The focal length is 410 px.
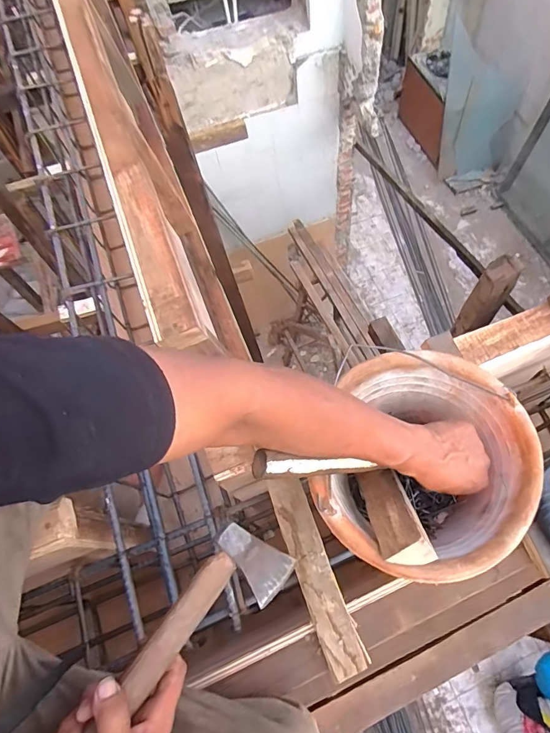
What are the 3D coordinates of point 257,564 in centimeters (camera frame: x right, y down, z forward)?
(-1.7, 22.4, 45.4)

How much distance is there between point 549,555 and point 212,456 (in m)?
0.453

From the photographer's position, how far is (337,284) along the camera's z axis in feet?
9.437

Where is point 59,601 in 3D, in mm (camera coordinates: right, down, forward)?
(-358, 404, 732)

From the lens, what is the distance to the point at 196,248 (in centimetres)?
121.1

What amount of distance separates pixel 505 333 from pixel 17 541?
2.291ft

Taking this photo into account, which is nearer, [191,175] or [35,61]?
[191,175]

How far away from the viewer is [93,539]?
23.69 inches

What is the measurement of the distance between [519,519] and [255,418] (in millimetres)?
300

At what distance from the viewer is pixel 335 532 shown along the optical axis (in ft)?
1.357

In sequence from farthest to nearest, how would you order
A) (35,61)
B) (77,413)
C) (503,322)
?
(35,61)
(503,322)
(77,413)

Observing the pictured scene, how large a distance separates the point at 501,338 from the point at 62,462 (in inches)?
23.59

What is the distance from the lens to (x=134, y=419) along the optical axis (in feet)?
0.807

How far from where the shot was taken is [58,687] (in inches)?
17.08

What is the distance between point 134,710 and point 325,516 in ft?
0.788

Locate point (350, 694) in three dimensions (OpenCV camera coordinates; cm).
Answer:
(14.0, 61.1, 71.2)

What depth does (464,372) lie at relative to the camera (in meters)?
0.470

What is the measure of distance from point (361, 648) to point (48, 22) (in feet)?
7.147

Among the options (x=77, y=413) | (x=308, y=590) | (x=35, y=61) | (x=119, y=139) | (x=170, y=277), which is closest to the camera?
(x=77, y=413)

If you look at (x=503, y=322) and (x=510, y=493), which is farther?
(x=503, y=322)

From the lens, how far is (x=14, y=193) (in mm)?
1450

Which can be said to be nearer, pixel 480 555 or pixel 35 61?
pixel 480 555

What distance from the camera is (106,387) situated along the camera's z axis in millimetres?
242
